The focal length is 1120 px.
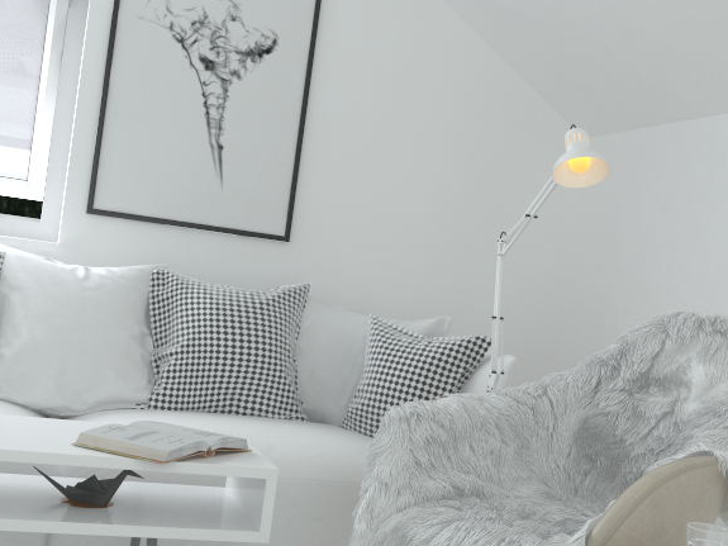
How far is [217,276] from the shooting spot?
4.13 m

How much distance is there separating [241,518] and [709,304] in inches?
69.3

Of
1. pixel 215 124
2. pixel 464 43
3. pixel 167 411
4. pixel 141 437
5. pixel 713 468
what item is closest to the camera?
pixel 713 468

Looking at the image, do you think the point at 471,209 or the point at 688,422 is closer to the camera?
the point at 688,422

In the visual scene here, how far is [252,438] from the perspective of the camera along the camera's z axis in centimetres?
321

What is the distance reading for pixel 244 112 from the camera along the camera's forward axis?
4128mm

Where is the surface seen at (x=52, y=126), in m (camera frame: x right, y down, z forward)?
(-1.16, -0.55, 4.31)

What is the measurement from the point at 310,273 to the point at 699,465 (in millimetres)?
2292

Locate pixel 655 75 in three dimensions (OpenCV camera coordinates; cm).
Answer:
(96, -65, 368)

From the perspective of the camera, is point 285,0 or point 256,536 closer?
point 256,536

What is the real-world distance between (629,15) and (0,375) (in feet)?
7.18

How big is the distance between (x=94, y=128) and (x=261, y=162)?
591mm

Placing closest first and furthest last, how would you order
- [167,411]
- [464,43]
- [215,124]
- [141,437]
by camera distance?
[141,437], [167,411], [215,124], [464,43]

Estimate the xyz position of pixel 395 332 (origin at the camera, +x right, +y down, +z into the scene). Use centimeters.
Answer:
(10, 19, 359)

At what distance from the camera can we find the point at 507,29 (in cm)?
416

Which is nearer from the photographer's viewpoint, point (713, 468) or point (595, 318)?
point (713, 468)

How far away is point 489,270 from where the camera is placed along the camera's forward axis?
174 inches

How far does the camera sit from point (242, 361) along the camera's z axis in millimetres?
3537

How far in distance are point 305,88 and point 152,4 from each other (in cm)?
61

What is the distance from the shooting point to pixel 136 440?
2.37 m

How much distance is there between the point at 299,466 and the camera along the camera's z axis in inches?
124

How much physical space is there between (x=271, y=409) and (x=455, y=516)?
1.37 meters

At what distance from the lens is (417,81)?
432cm
